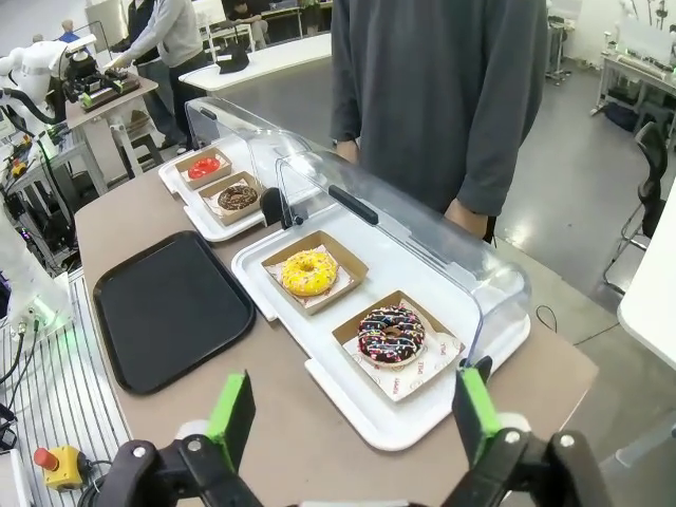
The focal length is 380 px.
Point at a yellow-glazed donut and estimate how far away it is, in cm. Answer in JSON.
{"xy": [308, 273], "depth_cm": 60.5}
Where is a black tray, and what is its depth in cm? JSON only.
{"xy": [169, 308], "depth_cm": 63.6}
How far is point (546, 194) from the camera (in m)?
2.140
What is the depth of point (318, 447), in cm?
44.2
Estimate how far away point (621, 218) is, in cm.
190.5
